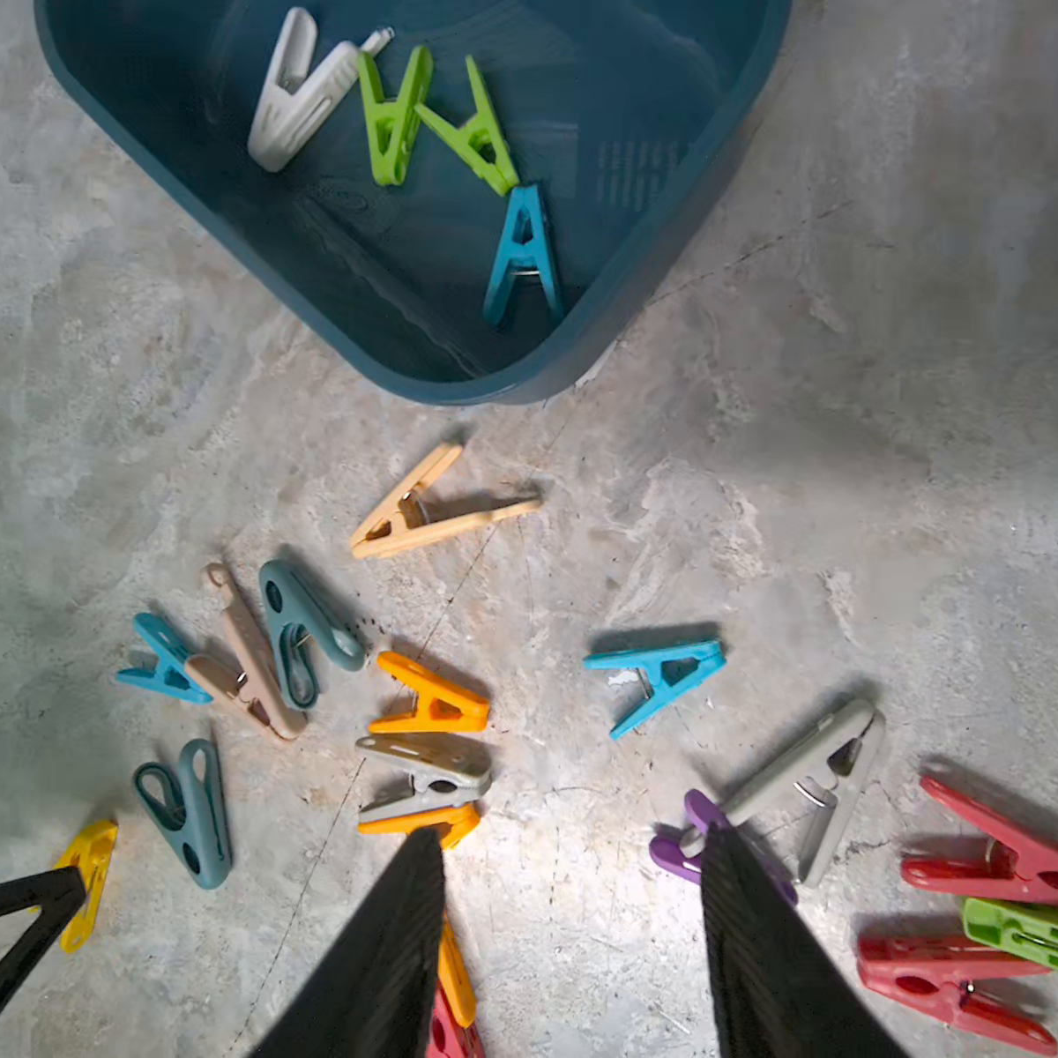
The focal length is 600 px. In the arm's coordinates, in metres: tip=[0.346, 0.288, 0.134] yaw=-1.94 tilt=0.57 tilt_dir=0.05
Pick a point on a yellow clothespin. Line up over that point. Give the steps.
Yellow clothespin: pixel (396, 526)
Where the gripper would land: (641, 696)
Error right in the image ≈ -0.092 m
Error up in the image ≈ 0.055 m
Image right, in the arm's axes = (cos(yaw), sin(yaw)) = (cos(-1.94), sin(-1.94)) = (-0.361, -0.933)
Image up, in the arm's axes = (-sin(yaw), cos(yaw)) = (0.933, -0.361)
Move = error right * image right + error up * image up = -0.092 * (-0.361, -0.933) + 0.055 * (0.933, -0.361) = (0.085, 0.066) m
New position = tip + move = (0.346, 0.288) + (0.085, 0.066) = (0.431, 0.354) m
Length of the move = sqrt(0.085^2 + 0.066^2) = 0.108 m
Lined up to begin with (within 0.02 m)? 0.108 >= 0.02, so no
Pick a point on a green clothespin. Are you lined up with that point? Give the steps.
Green clothespin: pixel (1042, 935)
Where the gripper would land: (641, 696)
Error right in the image ≈ 0.117 m
Error up in the image ≈ -0.059 m
Image right, in the arm's axes = (cos(yaw), sin(yaw)) = (cos(-1.94), sin(-1.94)) = (-0.361, -0.933)
Image up, in the arm's axes = (-sin(yaw), cos(yaw)) = (0.933, -0.361)
Move = error right * image right + error up * image up = 0.117 * (-0.361, -0.933) + (-0.059) * (0.933, -0.361) = (-0.097, -0.088) m
New position = tip + move = (0.346, 0.288) + (-0.097, -0.088) = (0.249, 0.200) m
Length of the move = sqrt((-0.097)^2 + (-0.088)^2) = 0.131 m
Lined up (within 0.02 m)? 0.131 >= 0.02, so no
